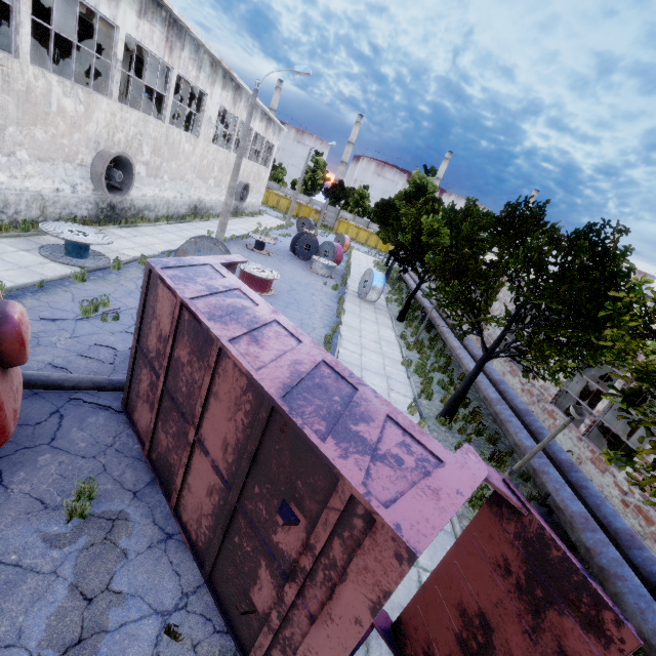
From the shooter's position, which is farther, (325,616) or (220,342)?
(220,342)

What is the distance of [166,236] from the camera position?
18.2 meters

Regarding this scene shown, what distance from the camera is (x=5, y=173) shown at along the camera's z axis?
11031 millimetres

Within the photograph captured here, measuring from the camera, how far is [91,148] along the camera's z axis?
13.9 meters

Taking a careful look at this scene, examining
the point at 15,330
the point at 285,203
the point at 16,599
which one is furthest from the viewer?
the point at 285,203

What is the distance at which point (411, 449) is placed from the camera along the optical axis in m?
3.43

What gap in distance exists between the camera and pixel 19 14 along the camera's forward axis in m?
9.77

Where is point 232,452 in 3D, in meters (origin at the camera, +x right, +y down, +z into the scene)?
(-1.14, 1.48, 3.91)

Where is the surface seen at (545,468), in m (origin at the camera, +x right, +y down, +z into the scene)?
(5.28, 3.41, 7.95)

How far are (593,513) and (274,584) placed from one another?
780 centimetres

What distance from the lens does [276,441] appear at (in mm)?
3352

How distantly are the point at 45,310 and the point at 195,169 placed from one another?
58.8 feet

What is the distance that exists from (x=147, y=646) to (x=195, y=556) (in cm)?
97

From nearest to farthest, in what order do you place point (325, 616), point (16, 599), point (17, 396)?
point (325, 616)
point (16, 599)
point (17, 396)

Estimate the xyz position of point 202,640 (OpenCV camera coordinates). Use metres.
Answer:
(-1.49, 3.71, 3.90)

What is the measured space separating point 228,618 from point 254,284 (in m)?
12.6

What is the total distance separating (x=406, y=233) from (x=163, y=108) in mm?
14713

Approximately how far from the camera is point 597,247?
24.9ft

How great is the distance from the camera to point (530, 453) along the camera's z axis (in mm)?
6855

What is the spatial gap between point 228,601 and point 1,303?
16.1ft

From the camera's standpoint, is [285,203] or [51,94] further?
[285,203]

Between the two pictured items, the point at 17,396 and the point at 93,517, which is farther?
the point at 17,396

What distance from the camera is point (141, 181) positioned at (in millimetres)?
17828
